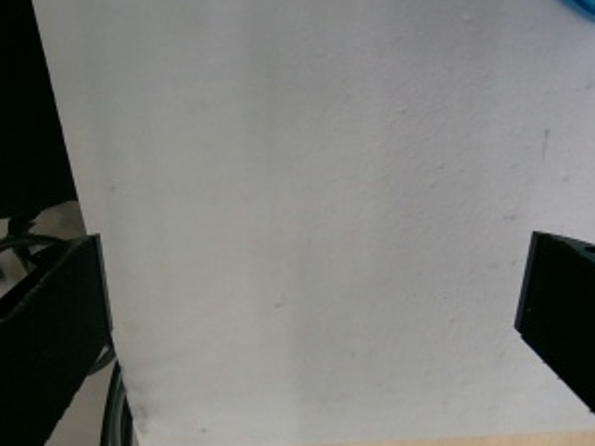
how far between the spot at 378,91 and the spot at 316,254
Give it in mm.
~88 mm
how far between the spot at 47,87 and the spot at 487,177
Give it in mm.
~266 mm
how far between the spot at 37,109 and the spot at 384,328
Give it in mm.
~262 mm
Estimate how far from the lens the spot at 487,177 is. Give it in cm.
~22.7 cm
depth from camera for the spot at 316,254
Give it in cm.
~23.7 cm
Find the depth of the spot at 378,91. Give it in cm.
~21.2 cm
